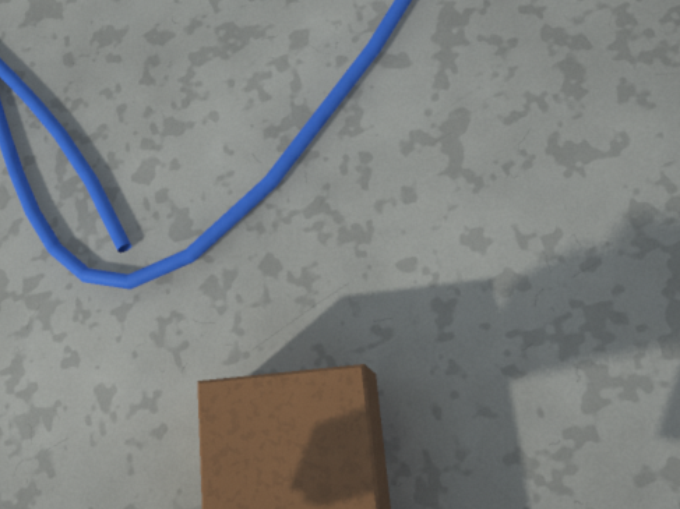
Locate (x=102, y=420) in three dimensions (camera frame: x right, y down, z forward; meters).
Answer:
(-0.075, 0.052, 0.200)

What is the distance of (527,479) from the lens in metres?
0.18

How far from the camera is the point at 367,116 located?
0.21m

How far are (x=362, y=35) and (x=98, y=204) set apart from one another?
0.11 metres

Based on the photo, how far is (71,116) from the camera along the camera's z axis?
0.756 ft

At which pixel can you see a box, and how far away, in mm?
(295,484), 155 mm

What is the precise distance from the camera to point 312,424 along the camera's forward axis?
158 millimetres

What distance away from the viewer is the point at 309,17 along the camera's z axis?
0.23m

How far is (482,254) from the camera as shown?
0.20m

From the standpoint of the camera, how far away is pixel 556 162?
200 millimetres

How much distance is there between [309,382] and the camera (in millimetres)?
161

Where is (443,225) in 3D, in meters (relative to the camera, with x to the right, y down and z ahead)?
(0.031, -0.009, 0.200)
